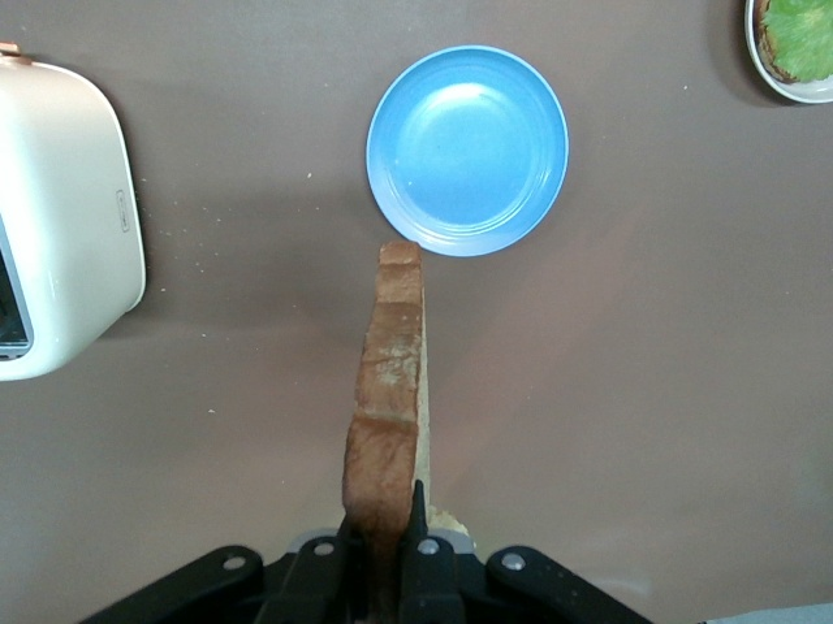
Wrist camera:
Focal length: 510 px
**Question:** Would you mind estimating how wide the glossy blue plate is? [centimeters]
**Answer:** I'd estimate 19.9 centimeters.

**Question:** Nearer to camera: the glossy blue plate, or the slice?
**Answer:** It's the slice.

